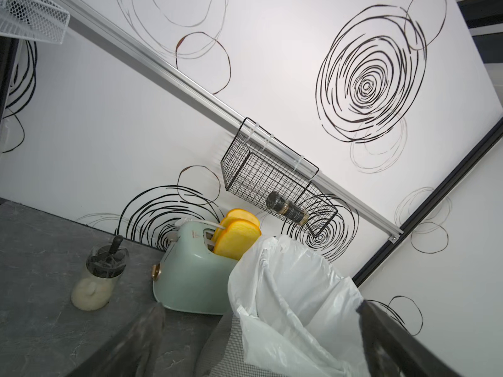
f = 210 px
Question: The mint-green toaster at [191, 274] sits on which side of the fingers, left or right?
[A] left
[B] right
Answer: A

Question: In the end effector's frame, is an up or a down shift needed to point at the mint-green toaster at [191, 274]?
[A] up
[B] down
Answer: B

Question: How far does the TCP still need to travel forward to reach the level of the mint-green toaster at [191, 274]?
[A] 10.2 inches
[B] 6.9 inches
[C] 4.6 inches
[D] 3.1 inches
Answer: A

